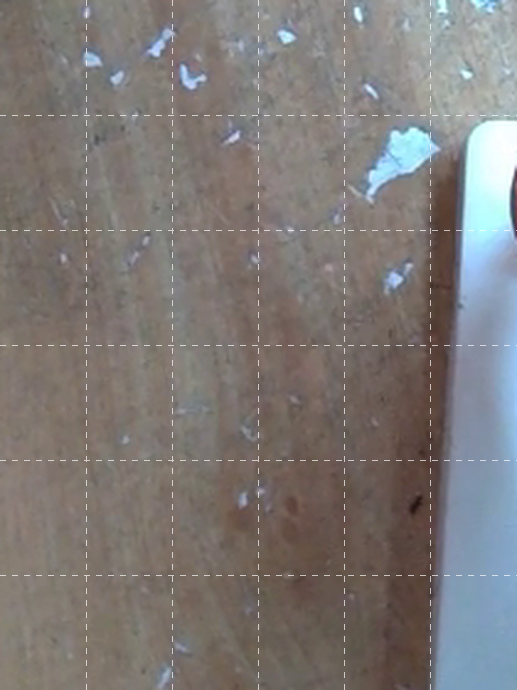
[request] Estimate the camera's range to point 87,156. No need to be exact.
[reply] Close to 21 centimetres.
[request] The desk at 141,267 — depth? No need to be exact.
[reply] Approximately 21 centimetres.
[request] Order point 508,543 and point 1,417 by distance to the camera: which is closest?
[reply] That's point 508,543.
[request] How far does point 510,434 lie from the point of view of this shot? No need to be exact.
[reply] Somewhere near 19 centimetres.
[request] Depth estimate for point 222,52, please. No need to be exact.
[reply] Around 20 centimetres.
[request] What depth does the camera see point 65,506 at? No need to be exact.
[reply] Looks like 22 centimetres.
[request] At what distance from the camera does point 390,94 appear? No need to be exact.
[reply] That's 20 centimetres.
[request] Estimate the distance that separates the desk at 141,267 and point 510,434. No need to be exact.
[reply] Close to 8 centimetres.
